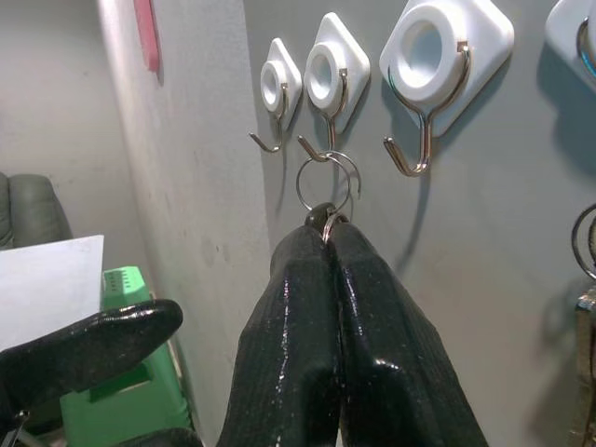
Prompt: Pick the farther one: the point at (587, 402) or the point at (78, 331).
Response: The point at (78, 331), by depth.

Prompt: Could you check if the point at (71, 374) is closer to the camera than 29 cm?
Response: yes

Prompt: Work out whether the point at (274, 178) or the point at (441, 41) is the more distant one.
Response: The point at (274, 178) is more distant.

Prompt: I want to know how far the point at (358, 316) is from the camera.
Response: Maybe 6.4 cm.

Prompt: Please compute the straight-line distance between the point at (274, 178) and the point at (78, 331).
Response: About 15.0 cm apart.

Prompt: How much distance separates the camera from the point at (255, 68)?
Response: About 25.6 cm from the camera.

Prompt: Between the point at (358, 316) and the point at (587, 402), how far is it?
Response: Somewhere around 7.4 cm.

